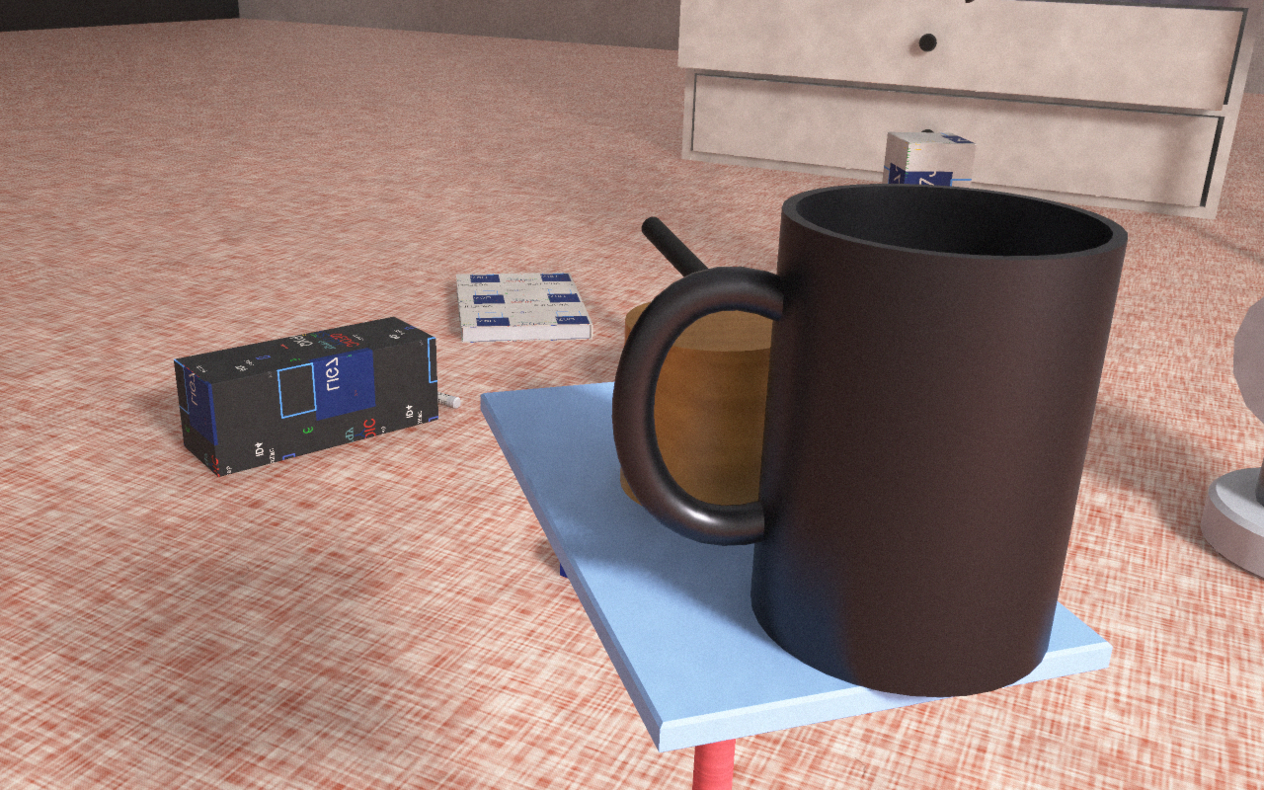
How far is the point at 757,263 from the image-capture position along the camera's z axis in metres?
1.475

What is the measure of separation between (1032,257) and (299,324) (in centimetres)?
105.4

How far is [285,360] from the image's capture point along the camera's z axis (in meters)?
0.874

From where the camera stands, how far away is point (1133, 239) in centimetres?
166.8

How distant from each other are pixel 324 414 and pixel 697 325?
617 millimetres

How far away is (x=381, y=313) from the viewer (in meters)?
1.229

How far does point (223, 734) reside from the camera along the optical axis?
1.903ft

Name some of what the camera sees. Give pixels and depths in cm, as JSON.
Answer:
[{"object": "box", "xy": [305, 393], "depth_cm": 87.6}]

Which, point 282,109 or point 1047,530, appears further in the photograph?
point 282,109

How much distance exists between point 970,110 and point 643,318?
5.914ft

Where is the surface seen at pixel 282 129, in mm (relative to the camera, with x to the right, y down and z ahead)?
(-712, -540, 2336)

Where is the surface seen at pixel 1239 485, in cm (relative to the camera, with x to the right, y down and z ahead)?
(43.1, 6.4, 81.2)

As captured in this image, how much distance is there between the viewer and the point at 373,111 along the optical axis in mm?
2622

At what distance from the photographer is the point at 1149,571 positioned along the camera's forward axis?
2.509 feet

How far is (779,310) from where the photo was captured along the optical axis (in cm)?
25.5

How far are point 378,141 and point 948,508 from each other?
7.028 feet

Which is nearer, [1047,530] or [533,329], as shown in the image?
[1047,530]

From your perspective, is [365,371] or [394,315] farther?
[394,315]
